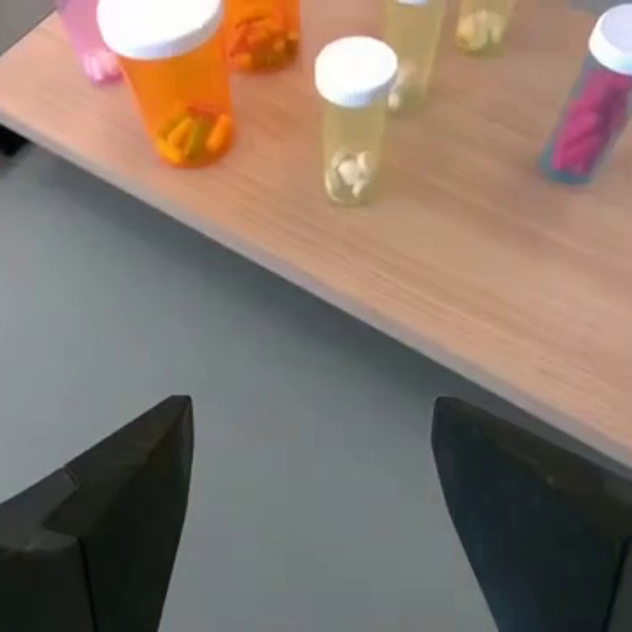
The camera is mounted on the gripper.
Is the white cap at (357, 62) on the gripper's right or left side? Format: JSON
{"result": "right"}

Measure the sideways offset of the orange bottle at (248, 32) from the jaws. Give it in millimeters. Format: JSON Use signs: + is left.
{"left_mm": 17}

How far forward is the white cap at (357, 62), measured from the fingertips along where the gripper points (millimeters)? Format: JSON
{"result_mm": 104}

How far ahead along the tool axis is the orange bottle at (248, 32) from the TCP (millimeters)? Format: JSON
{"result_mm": 187}

